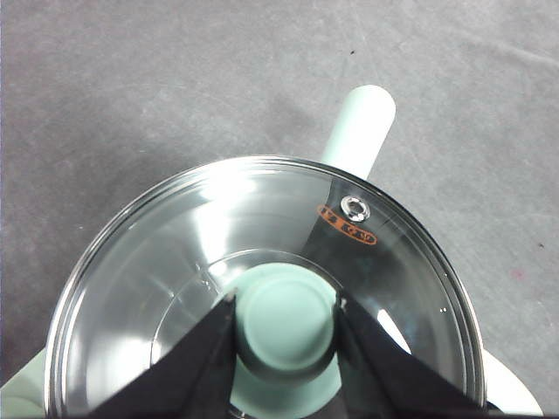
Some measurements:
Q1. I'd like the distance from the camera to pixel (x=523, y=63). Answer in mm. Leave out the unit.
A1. 426

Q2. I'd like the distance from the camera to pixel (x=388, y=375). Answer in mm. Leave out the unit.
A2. 77

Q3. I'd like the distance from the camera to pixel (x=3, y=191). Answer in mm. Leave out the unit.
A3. 308

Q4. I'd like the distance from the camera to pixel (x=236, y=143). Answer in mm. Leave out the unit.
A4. 348

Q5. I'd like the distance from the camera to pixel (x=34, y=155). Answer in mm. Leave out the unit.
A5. 323

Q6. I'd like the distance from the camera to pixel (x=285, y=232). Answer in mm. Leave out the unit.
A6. 182

